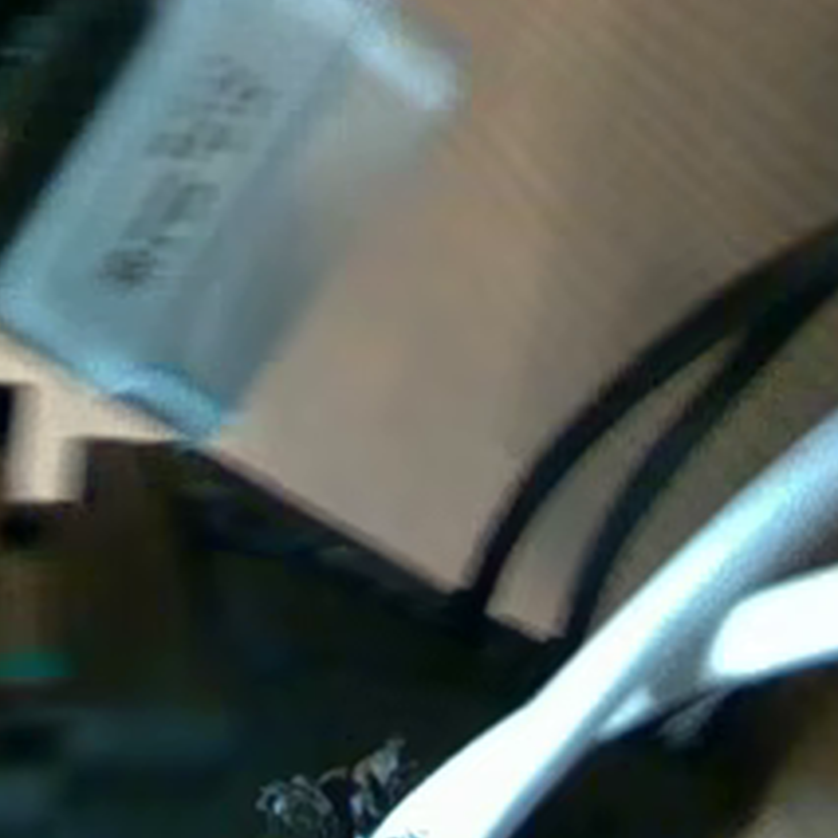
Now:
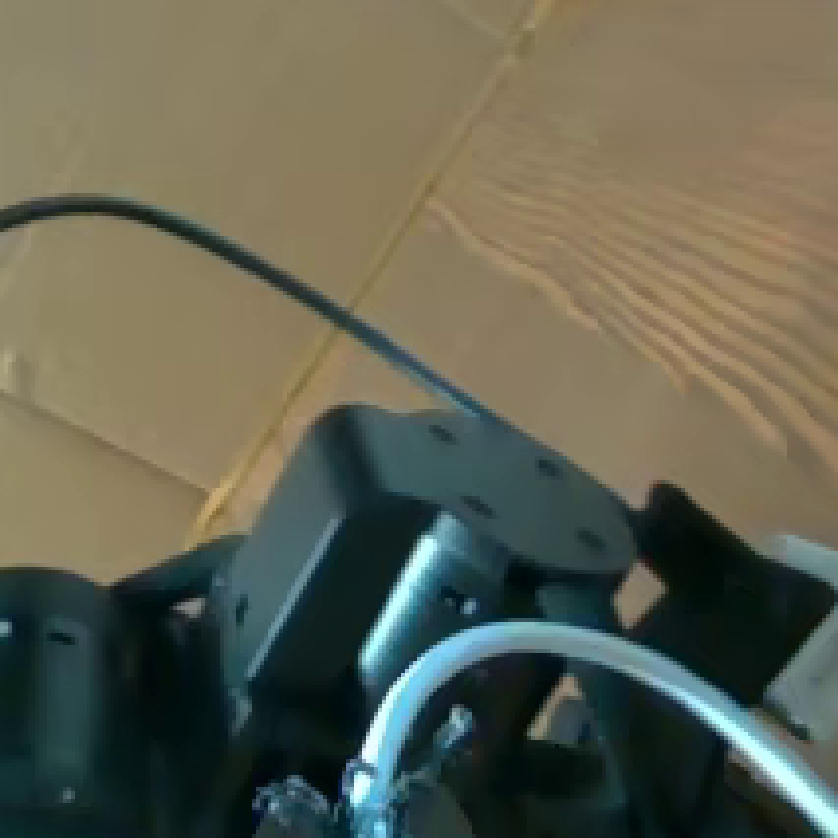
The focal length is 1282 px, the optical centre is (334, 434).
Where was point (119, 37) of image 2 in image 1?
out of view
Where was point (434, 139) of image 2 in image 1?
out of view
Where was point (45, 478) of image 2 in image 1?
out of view
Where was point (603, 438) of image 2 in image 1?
out of view
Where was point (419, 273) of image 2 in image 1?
out of view
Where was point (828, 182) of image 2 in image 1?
out of view
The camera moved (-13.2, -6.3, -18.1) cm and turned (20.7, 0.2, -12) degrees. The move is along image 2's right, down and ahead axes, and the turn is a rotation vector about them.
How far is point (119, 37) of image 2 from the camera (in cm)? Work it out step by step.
Same point in image 1: out of view, so can't triangulate
Estimated depth ≈ 81.8 cm
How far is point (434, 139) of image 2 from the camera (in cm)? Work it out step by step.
Same point in image 1: out of view, so can't triangulate
Estimated depth ≈ 89.5 cm
